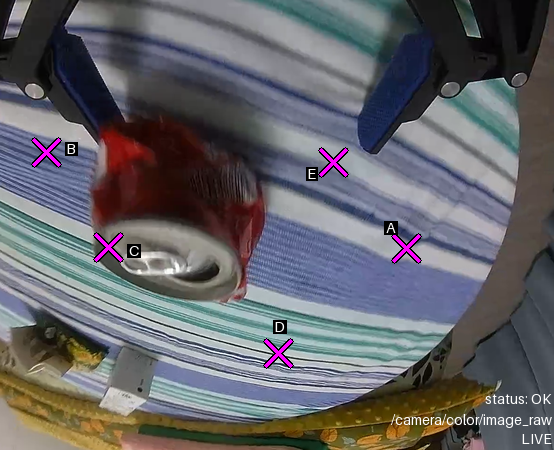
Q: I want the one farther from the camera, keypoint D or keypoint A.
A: keypoint D
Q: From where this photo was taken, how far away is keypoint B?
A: about 12 centimetres
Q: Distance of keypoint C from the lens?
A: about 9 centimetres
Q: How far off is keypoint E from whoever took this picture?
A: about 13 centimetres
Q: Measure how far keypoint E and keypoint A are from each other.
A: about 7 centimetres
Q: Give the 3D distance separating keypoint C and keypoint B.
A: about 9 centimetres
